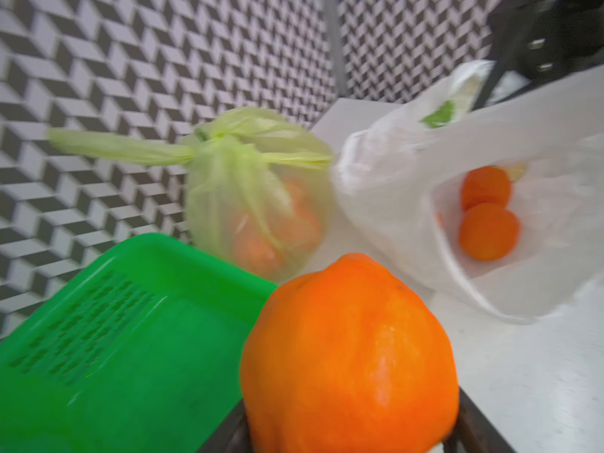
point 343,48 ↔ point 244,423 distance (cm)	80
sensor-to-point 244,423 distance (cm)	7
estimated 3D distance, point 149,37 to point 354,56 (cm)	51
